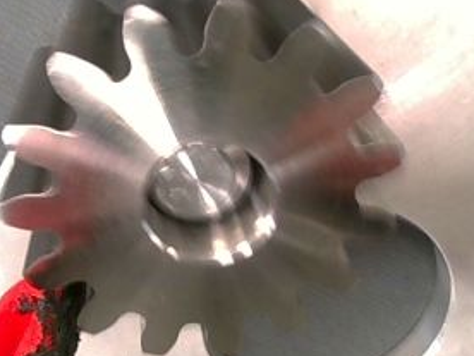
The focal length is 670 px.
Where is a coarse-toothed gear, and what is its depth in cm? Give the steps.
Pixel: (206, 172)
Edges: (142, 314), (254, 31)
Size in pixels = sqrt((254 - 142)**2 + (314 - 31)**2) = 304 px
Actual size ~ 4.1 cm
Depth = focal length * actual size / size in pixels = 670 * 4.1 / 304 = 9.0 cm
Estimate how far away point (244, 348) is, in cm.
14.4
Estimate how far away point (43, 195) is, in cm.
8.4
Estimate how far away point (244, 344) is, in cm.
14.4
